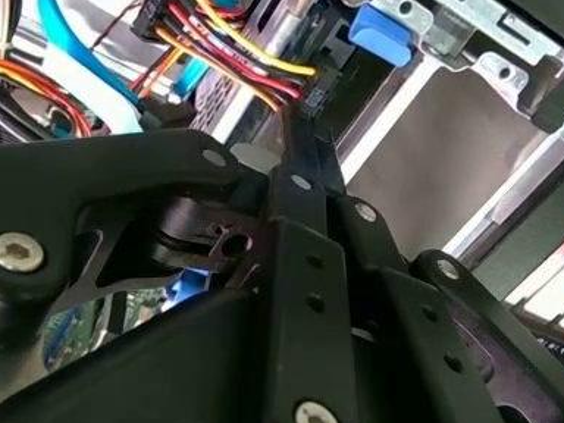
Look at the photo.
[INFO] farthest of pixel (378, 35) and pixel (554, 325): Pixel (554, 325).
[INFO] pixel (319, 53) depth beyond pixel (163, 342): 8.3 cm.
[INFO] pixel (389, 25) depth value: 15.3 cm.
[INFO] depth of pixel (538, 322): 46.8 cm.
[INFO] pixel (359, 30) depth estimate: 14.8 cm.
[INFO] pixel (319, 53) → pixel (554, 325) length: 40.0 cm.
